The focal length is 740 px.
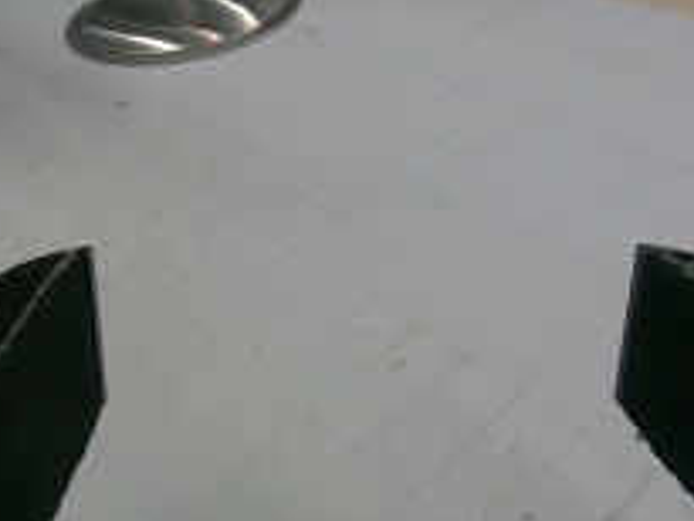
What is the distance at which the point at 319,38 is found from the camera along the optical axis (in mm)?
412

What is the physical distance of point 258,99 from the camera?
14.24 inches

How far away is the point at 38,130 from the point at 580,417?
285 mm

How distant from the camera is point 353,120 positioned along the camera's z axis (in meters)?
0.339

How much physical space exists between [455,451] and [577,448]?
0.031 m

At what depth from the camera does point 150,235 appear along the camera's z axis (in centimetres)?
28.2

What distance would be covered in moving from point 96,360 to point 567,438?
5.51 inches

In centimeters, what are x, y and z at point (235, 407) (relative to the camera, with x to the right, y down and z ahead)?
(-3.3, 4.4, 21.5)

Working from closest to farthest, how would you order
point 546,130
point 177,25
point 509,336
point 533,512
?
1. point 533,512
2. point 509,336
3. point 546,130
4. point 177,25

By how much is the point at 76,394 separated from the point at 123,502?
116 millimetres

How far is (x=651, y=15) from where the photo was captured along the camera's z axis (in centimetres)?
39.8

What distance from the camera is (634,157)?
299 mm

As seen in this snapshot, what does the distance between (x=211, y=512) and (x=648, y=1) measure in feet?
1.207

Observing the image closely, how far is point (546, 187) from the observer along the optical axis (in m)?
0.288

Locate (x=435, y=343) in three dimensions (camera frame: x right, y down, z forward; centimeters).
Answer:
(2.6, 2.6, 23.0)

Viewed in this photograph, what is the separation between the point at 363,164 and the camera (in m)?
0.310

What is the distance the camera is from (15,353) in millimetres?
74

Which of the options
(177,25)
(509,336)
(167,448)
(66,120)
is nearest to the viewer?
(167,448)

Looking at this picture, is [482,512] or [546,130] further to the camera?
[546,130]

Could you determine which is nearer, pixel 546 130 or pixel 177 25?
pixel 546 130

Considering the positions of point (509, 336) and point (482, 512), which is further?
point (509, 336)

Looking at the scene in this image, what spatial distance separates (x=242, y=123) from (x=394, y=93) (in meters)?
0.074

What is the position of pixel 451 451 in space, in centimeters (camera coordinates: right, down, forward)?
(2.7, 5.1, 19.9)
